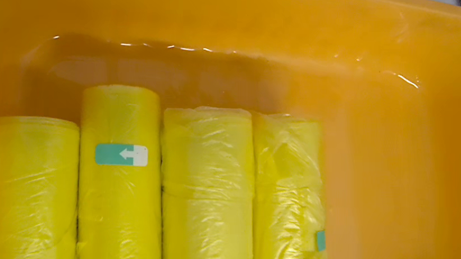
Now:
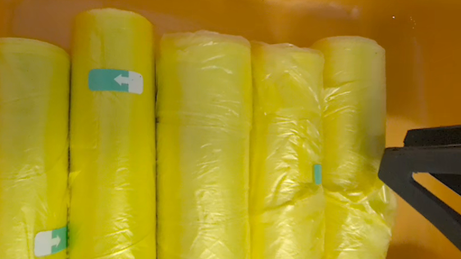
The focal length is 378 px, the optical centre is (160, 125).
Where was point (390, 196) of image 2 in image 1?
moved
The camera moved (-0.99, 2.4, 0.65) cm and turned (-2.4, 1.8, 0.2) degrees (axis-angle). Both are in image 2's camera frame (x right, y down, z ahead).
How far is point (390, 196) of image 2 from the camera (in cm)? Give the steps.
Same point in image 1: it moved, so can't triangulate
Depth: about 21.5 cm
